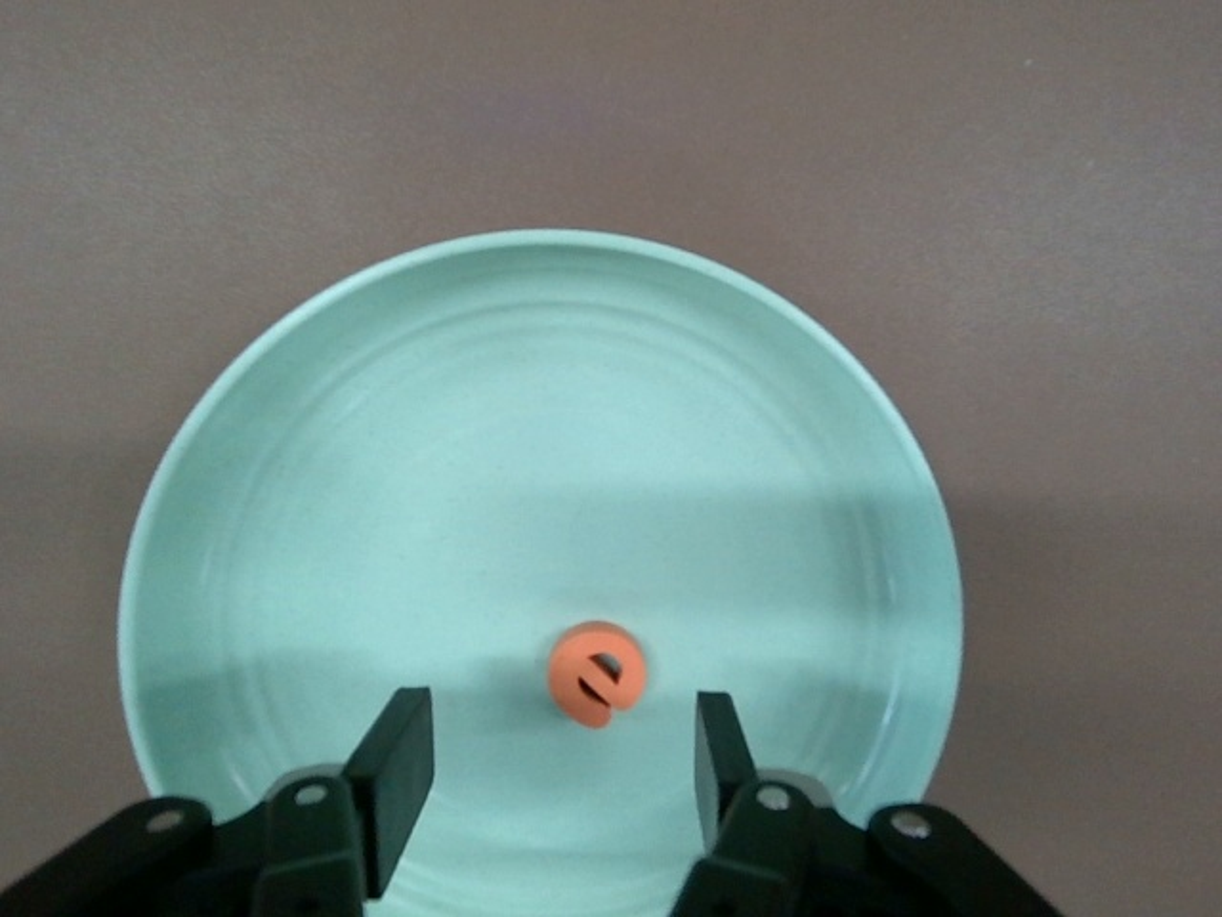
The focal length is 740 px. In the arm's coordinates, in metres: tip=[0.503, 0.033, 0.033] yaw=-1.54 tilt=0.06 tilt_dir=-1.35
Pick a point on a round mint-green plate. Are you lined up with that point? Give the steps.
Round mint-green plate: pixel (510, 438)
Spot straight below the gripper: (566, 680)
Gap right in the picture ≈ -0.013 m
Gap up in the picture ≈ 0.062 m
Picture right, in the arm's axes = (cos(yaw), sin(yaw)) = (cos(-1.54), sin(-1.54)) = (0.031, -1.000)
Picture up, in the arm's axes = (-sin(yaw), cos(yaw)) = (1.000, 0.031)
Move = gap right · picture right + gap up · picture up = -0.013 · (0.031, -1.000) + 0.062 · (1.000, 0.031) = (0.062, 0.015) m
Goal = tip + move = (0.503, 0.033) + (0.062, 0.015) = (0.565, 0.048) m
Distance to move = √(0.062² + 0.015²) = 0.064 m
Lined up (within 0.02 m)? 0.064 ≥ 0.02, so no
